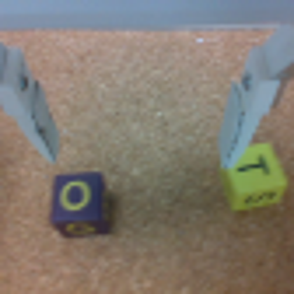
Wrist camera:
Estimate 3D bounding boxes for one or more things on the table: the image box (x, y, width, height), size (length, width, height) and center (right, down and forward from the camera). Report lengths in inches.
- purple letter block: [52, 172, 56, 66]; [1.4, 1.3, 1.4]; [-1.8, 1.7, 10.4] in

